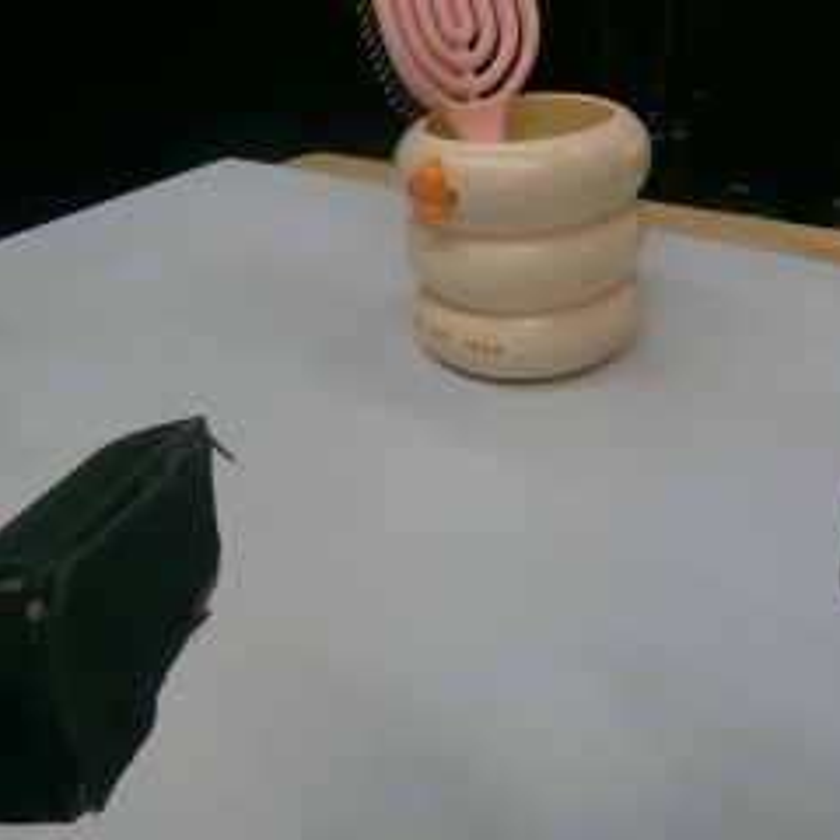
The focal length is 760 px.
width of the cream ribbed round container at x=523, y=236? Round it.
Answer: roughly 4 in
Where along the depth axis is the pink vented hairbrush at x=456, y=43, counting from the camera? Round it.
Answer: roughly 12 in
